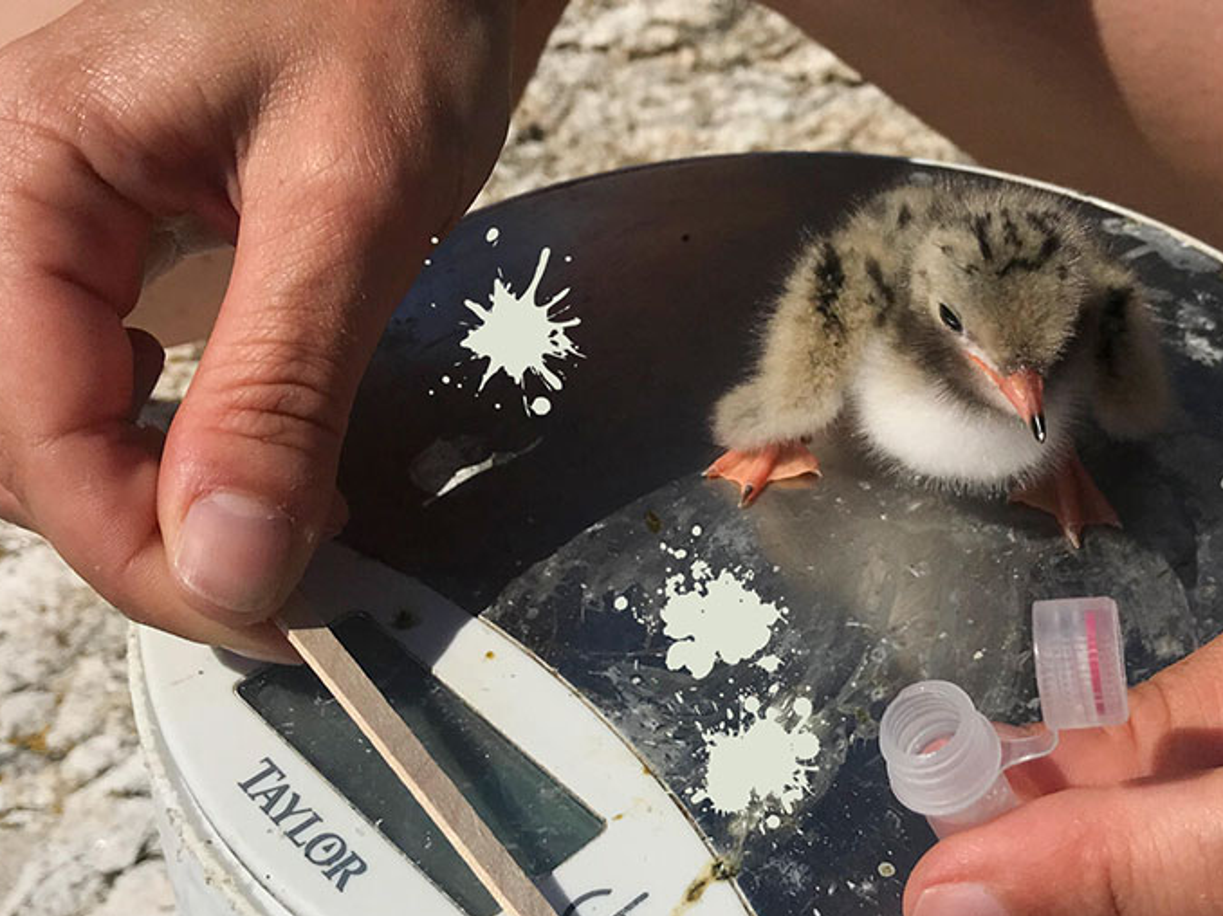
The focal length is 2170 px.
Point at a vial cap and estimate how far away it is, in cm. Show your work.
Position in the image: (1079, 662)
Opposite edges: (1070, 599), (1088, 725)
Span in the image = sqrt((1088 - 1070)^2 + (725 - 599)^2) = 127 px
True span: about 1.3 cm
Distance from the camera = focal length * true span / span in the image = 2170 * 1.3 / 127 = 22.2 cm
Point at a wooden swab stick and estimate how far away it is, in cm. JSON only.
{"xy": [450, 808], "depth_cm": 23.1}
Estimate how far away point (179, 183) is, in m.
0.255
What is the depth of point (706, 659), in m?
0.257
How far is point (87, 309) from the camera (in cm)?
25.0
